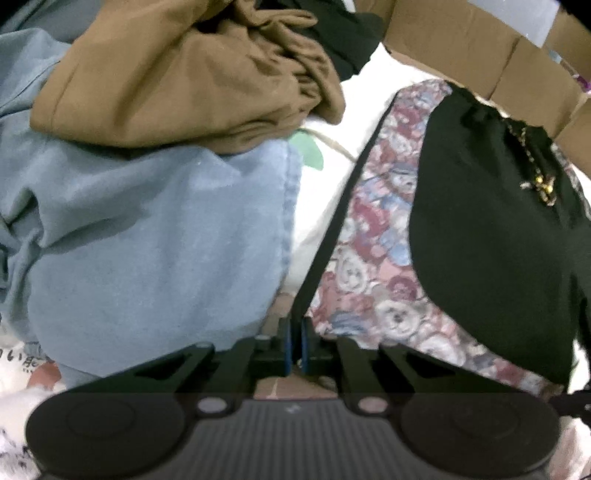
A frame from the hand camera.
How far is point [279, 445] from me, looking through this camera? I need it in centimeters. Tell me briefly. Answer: Roughly 4.5 cm from the viewpoint.
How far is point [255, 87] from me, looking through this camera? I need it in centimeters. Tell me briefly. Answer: Roughly 19.7 cm from the viewpoint.
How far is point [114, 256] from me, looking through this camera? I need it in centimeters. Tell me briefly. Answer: Roughly 16.8 cm from the viewpoint.
